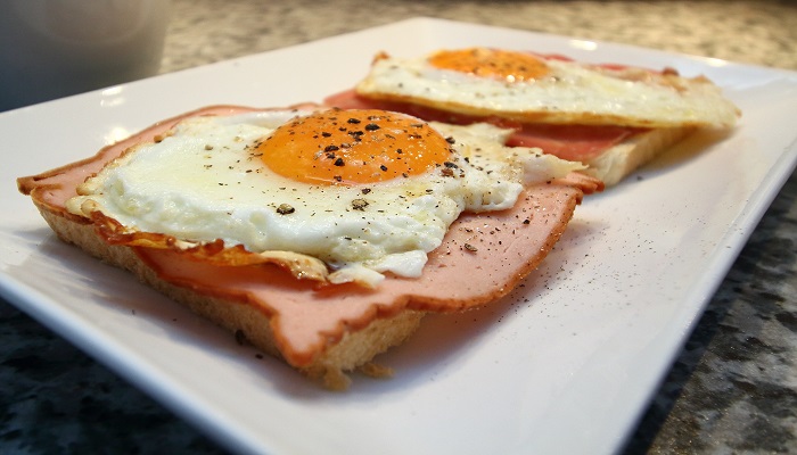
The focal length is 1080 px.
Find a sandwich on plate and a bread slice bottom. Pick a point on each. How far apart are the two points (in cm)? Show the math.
Sandwich on plate: pixel (318, 222), depth ≈ 22.3 cm
Bread slice bottom: pixel (245, 313), depth ≈ 21.0 cm
Offset in the image plane ≈ 2.2 cm
Depth offset = 22.3 - 21.0 = 1.3 cm
Straight-line distance = sqrt(offset in the image plane^2 + depth offset^2) = sqrt(2.2^2 + 1.3^2) = 2.6 cm
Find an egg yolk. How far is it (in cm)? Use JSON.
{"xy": [352, 148], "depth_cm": 25.0}
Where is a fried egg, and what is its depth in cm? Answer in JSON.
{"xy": [318, 187], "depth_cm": 24.0}
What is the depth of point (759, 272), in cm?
25.9
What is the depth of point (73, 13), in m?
0.309
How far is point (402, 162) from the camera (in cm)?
24.9
